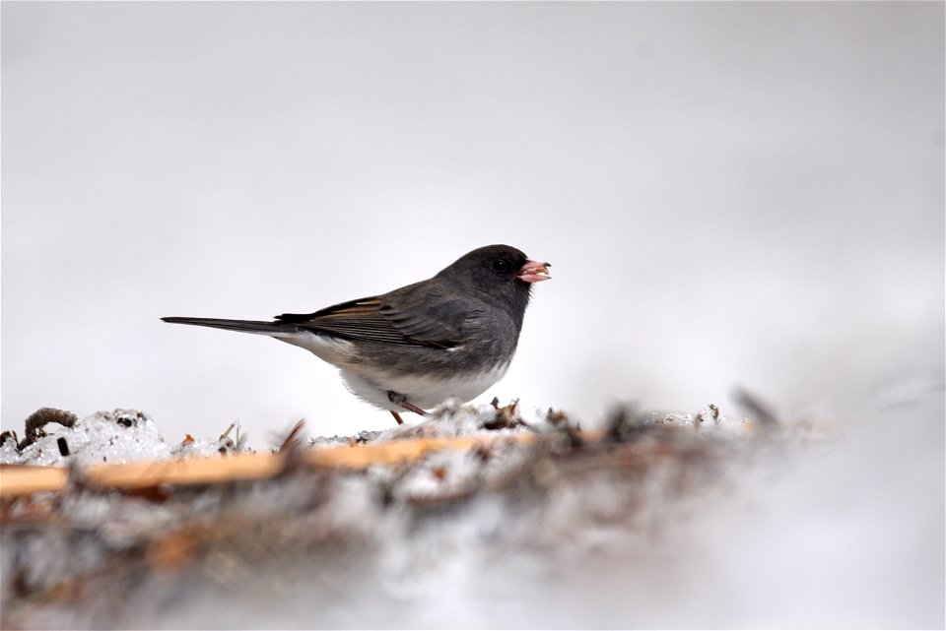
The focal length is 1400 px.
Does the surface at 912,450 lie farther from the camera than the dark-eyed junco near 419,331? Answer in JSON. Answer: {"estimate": false}
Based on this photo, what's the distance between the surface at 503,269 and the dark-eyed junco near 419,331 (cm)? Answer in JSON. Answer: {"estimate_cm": 5.3}
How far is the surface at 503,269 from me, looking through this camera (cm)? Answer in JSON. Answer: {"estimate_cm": 56.4}
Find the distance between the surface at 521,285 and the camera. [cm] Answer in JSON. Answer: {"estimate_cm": 56.5}
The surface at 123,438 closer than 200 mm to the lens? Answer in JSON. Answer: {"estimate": false}
